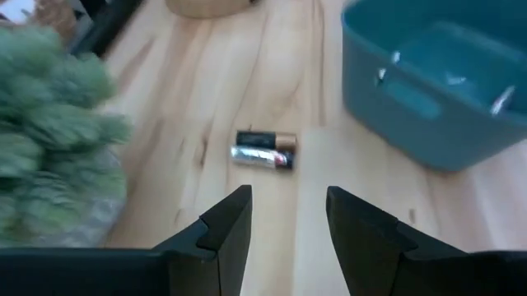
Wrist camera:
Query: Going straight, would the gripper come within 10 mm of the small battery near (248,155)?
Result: No
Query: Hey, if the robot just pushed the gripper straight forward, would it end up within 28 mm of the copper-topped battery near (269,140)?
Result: Yes
